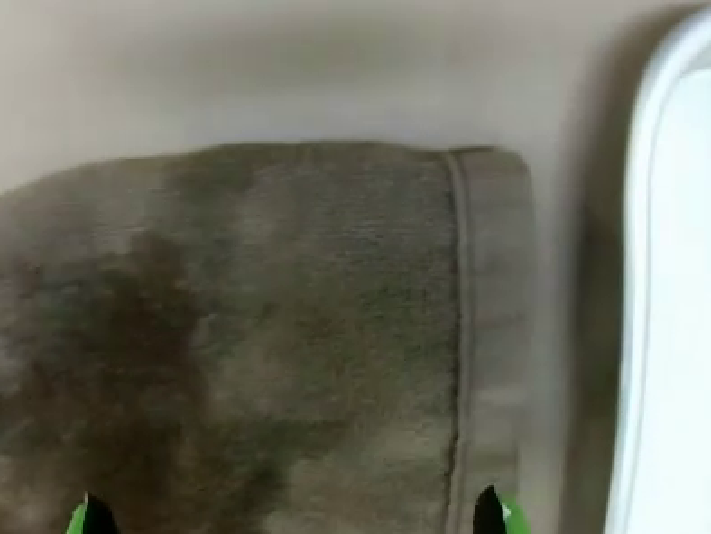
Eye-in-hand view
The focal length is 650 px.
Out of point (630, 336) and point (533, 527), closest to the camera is point (630, 336).
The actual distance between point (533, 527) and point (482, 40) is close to 6 inches.
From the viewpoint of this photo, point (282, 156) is 6 inches away.
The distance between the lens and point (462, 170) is 6 inches.
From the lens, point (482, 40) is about 6 inches away.
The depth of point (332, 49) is 6 inches.
